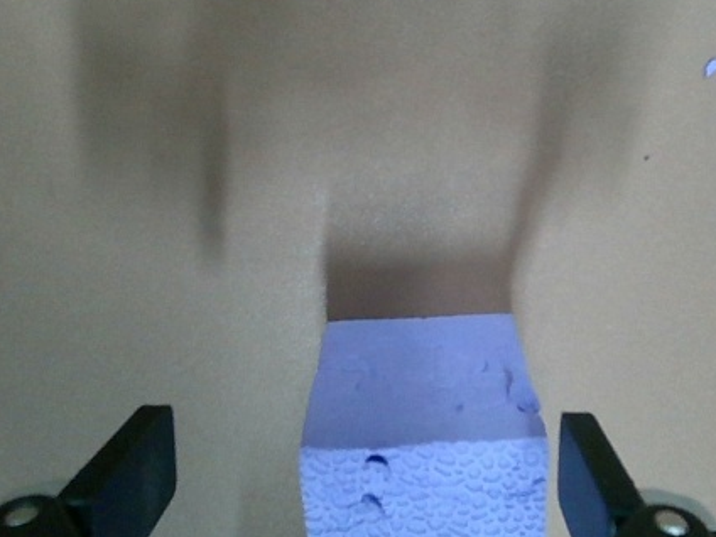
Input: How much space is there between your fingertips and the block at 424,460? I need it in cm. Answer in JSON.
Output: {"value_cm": 2.5}
